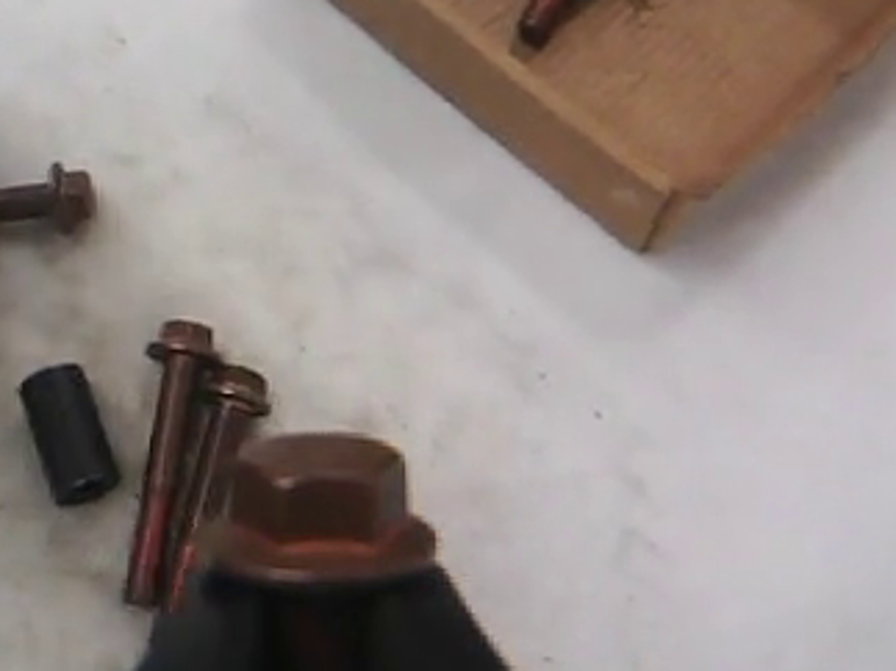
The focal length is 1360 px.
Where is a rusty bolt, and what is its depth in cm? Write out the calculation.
Location: (320, 500)
Edge pixels: (228, 510), (409, 510)
Apparent size = 409 - 228 = 181 px
True size ≈ 1.5 cm
Depth = focal length × true size / apparent size = 1360 × 1.5 / 181 = 11.3 cm
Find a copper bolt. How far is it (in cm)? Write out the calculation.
Location: (184, 347)
Edge pixels: (159, 599), (185, 323)
Apparent size = √((185 - 159)² + (599 - 323)²) = 277 px
True size ≈ 7.2 cm
Depth = focal length × true size / apparent size = 1360 × 7.2 / 277 = 35.4 cm
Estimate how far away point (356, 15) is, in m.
0.421
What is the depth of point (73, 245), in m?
0.392
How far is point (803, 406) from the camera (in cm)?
37.5
